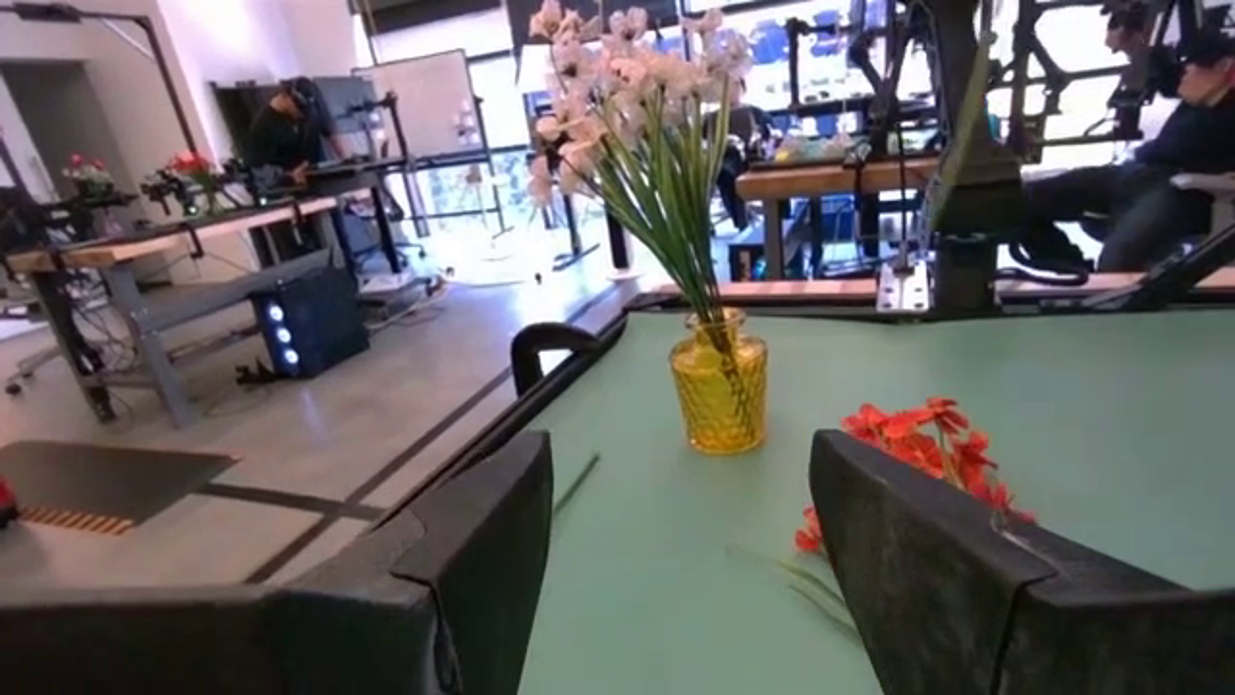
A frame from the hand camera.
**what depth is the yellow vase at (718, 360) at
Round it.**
~46cm.

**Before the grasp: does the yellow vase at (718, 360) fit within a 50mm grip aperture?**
No.

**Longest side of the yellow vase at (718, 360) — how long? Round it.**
~10cm.

